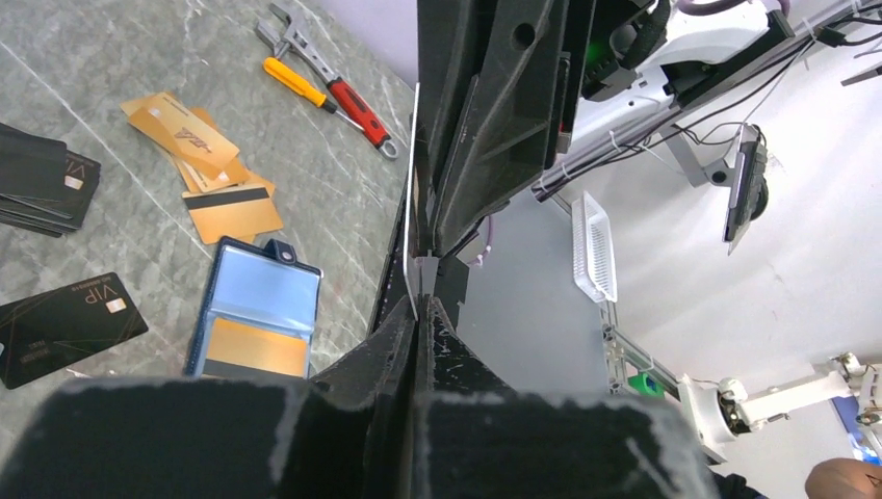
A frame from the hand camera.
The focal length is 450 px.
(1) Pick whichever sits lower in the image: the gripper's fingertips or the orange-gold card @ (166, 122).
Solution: The gripper's fingertips.
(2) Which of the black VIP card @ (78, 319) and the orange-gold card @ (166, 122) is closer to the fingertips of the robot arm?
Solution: The black VIP card.
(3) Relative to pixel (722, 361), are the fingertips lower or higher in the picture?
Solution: Higher.
